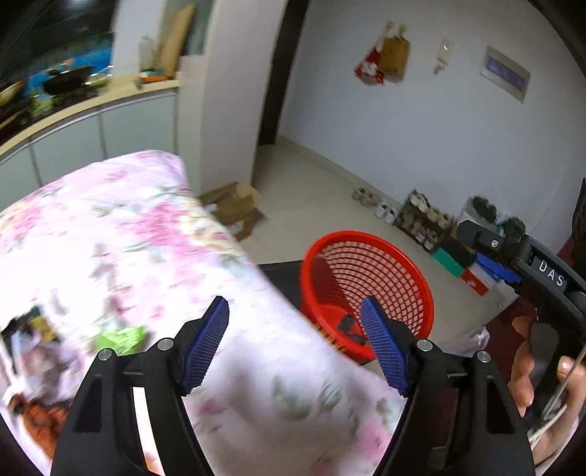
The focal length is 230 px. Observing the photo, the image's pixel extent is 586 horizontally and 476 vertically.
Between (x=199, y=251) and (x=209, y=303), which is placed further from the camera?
(x=199, y=251)

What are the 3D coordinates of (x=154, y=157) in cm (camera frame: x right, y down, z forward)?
(-28.3, -17.7, 37.7)

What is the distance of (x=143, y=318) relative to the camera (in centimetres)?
16.7

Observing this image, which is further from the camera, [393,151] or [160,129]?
[393,151]

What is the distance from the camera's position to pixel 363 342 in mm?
341

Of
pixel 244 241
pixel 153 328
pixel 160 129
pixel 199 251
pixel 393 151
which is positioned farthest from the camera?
pixel 393 151

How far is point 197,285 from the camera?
0.673 ft

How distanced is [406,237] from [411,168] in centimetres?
56.7

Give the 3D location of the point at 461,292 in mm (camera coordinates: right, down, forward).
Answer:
(1248, 362, 1305)

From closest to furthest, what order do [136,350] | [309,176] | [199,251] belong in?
[136,350] → [199,251] → [309,176]

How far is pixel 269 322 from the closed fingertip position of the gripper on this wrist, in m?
0.08

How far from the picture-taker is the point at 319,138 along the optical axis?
2039 mm

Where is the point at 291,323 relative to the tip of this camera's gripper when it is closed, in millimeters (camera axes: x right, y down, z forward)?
(-1, 42, 76)

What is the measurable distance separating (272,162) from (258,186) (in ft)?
1.59

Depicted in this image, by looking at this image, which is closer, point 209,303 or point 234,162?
point 209,303

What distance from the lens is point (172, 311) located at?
0.591 ft

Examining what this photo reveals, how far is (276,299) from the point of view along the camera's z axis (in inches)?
8.81

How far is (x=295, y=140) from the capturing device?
2234 mm

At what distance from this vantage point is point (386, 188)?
1.82 metres

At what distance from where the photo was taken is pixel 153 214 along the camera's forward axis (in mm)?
259

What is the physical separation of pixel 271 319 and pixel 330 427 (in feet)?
0.38

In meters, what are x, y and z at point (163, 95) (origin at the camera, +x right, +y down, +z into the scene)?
(-0.589, -0.677, 0.742)

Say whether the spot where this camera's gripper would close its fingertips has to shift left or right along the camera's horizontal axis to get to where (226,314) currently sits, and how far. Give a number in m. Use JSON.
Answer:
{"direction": "left", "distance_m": 0.034}

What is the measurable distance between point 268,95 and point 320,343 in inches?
89.30

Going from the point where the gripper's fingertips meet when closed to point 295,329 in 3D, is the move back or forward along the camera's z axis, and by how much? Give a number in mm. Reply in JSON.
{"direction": "forward", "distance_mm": 71}

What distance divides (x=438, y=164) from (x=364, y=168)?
68.4 cm

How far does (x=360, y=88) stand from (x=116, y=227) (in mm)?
1990
